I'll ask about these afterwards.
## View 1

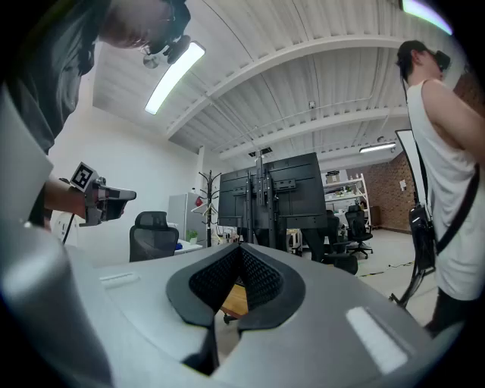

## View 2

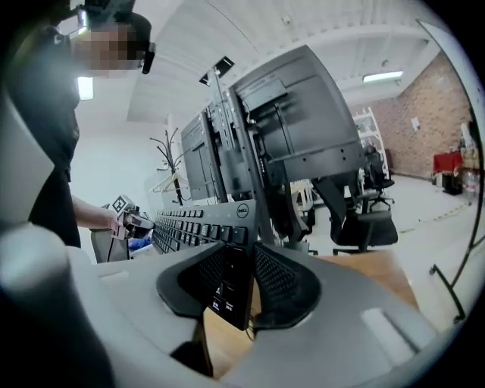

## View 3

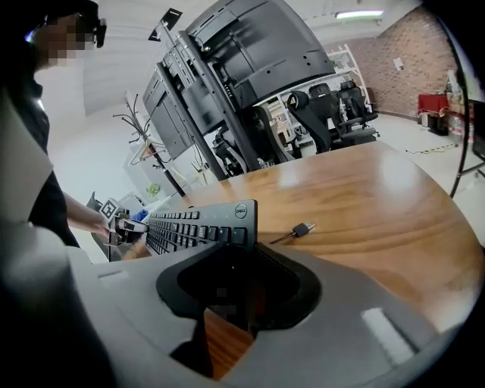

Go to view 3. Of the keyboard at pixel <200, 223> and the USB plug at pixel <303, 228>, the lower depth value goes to the keyboard.
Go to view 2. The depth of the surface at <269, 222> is 46 cm.
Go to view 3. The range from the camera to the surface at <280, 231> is 17 cm.
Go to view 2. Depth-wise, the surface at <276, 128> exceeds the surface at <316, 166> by 7 cm.
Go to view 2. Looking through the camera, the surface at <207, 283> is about 7 cm away.
